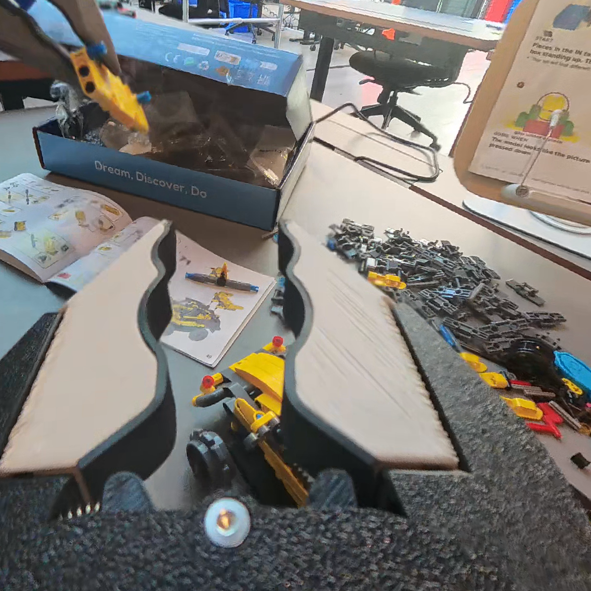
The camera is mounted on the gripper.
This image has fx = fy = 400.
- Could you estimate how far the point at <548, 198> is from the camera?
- The point at <548, 198> is at a depth of 471 millimetres.
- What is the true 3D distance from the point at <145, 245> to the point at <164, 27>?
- From the point at <145, 245> to the point at <164, 27> it is 386 millimetres.
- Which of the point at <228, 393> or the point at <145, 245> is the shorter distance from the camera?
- When the point at <228, 393> and the point at <145, 245> are compared by distance to the camera, the closer is the point at <145, 245>.
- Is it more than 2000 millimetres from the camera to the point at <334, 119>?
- No
